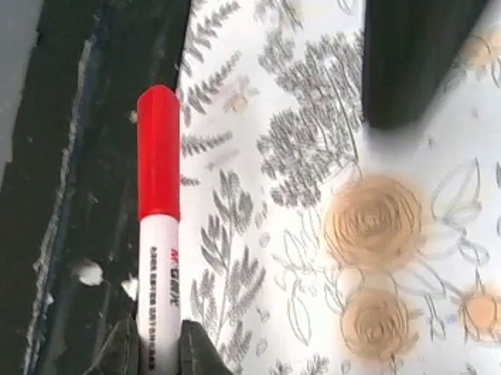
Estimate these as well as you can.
If you cut the picture in two and binned the half without the marker at <166, 329>, which half, left or right, did you bin? Right
In top-left-origin pixel coordinates, would checking whether the y of the red cap at <157, 105> exceeds the y of the marker at <166, 329> return true? No
